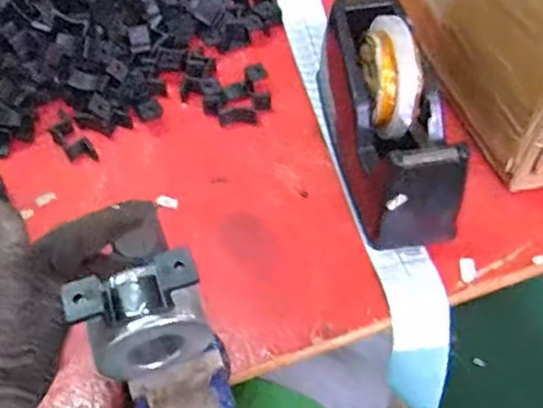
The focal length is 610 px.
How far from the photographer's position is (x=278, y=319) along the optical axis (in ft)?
1.490

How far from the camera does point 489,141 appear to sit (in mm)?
509

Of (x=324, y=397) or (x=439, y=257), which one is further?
(x=324, y=397)

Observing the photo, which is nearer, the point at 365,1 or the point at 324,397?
the point at 365,1

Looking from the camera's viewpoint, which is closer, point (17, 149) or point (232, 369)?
point (232, 369)

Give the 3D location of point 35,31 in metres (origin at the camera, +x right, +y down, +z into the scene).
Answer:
(-0.215, -0.156, 0.540)

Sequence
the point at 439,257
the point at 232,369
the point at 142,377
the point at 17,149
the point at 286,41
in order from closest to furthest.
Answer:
the point at 142,377
the point at 232,369
the point at 439,257
the point at 17,149
the point at 286,41

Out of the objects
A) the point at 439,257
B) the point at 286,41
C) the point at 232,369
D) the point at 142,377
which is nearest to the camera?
the point at 142,377

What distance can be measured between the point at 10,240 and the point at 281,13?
1.447 ft

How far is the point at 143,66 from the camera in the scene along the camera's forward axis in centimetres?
58.6

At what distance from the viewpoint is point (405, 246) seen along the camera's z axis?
0.487m

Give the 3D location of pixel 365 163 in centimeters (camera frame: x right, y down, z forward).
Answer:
(7.3, -3.2, 48.1)

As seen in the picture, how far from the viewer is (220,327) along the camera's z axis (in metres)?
0.450

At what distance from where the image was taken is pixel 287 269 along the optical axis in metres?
0.476

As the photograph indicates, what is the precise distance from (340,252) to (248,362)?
4.44 inches

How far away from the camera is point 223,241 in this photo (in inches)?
19.19

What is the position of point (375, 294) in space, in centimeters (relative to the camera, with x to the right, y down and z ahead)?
(7.7, 6.7, 46.5)

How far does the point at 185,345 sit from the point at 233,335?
11.5 cm

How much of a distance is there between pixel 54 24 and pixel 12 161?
0.132 meters

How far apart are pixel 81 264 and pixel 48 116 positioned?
29.0 cm

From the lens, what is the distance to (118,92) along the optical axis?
566mm

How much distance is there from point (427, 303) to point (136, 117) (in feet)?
1.006

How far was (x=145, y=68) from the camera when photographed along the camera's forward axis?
58.6cm
